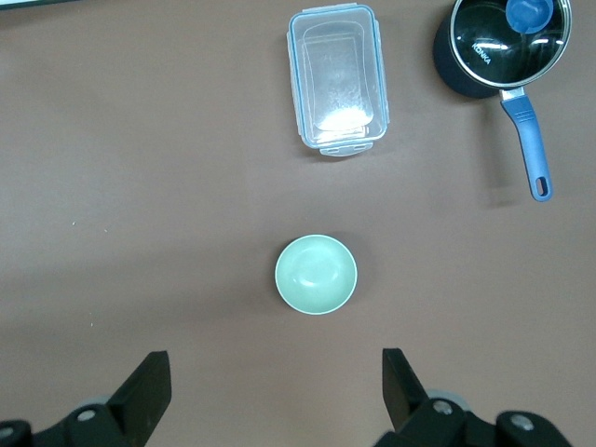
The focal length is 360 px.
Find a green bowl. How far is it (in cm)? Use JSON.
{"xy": [315, 269], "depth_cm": 63.5}
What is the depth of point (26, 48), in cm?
60.9
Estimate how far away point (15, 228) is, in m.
0.640
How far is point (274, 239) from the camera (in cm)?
63.6
